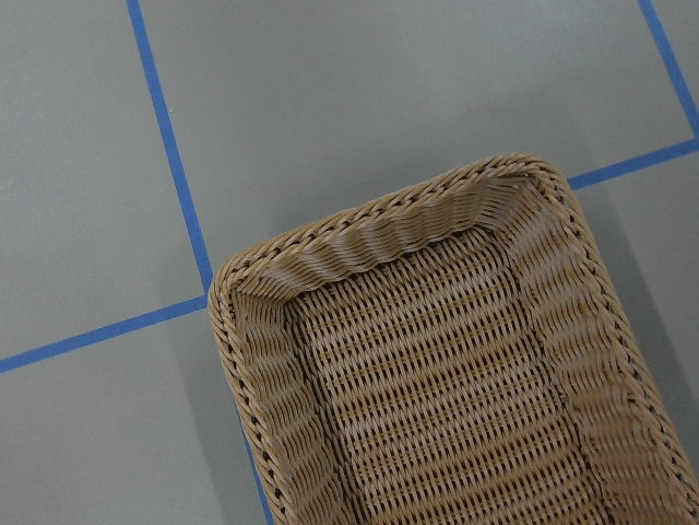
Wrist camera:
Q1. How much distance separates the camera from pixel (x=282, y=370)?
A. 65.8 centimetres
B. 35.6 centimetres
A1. B

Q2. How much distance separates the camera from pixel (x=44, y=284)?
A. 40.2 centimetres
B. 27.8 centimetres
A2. A

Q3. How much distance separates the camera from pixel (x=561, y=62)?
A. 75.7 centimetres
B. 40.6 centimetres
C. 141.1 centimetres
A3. B

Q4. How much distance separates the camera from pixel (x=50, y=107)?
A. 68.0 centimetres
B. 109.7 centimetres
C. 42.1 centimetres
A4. C

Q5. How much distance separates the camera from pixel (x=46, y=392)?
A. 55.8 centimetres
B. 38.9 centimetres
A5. B

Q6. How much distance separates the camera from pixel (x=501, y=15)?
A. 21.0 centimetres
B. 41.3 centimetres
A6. B

